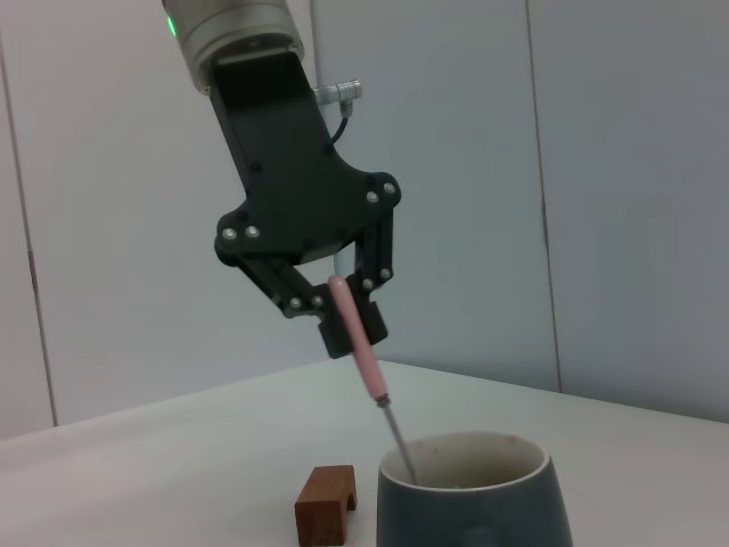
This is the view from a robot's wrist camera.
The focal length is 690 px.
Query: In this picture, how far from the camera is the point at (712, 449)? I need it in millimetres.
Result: 548 mm.
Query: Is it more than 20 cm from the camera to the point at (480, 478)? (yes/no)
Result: Yes.
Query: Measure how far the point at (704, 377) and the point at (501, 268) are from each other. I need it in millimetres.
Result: 249 mm.
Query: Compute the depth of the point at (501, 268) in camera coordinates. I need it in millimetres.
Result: 802 mm.
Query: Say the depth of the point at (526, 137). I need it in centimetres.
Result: 74.7 cm.
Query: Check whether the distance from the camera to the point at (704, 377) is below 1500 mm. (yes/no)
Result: Yes.
